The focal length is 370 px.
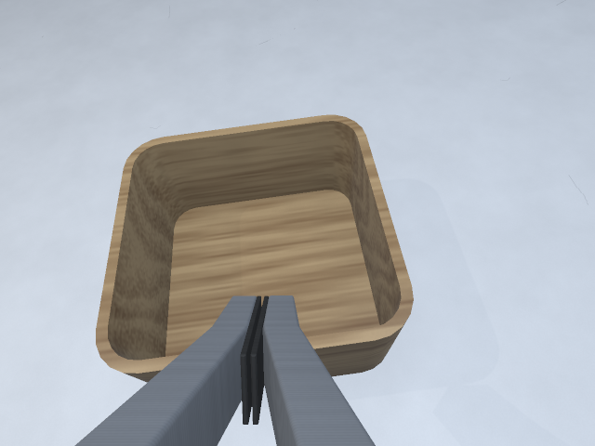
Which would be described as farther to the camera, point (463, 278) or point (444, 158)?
point (444, 158)

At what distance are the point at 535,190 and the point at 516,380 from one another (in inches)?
5.94

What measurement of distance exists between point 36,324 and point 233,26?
37.5 centimetres

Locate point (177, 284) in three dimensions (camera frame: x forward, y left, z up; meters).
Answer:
(0.270, 0.087, -0.045)

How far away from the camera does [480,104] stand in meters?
0.350

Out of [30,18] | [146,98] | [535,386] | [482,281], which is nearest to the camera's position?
[535,386]

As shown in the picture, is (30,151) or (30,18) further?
(30,18)

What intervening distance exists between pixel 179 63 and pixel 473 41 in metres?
0.322

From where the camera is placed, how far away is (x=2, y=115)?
389 mm

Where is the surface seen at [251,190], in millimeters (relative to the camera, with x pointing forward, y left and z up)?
(296, 37, 25)

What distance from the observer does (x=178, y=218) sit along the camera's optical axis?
11.85 inches

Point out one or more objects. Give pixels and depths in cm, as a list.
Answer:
- bin [253,241]: 28.5 cm

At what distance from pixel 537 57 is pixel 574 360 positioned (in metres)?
0.305

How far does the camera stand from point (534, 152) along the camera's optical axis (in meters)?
0.316

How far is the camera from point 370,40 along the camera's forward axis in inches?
16.32

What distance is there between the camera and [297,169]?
280mm

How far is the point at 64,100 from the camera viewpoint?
39.5 cm

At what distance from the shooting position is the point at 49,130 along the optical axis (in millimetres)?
372
